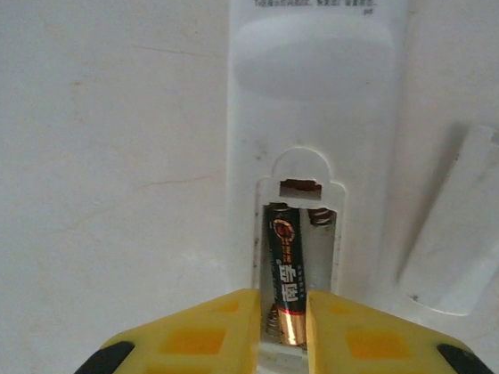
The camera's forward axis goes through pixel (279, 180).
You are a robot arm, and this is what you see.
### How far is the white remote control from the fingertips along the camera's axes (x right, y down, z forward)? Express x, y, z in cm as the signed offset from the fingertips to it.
(0.9, -5.9, -0.1)

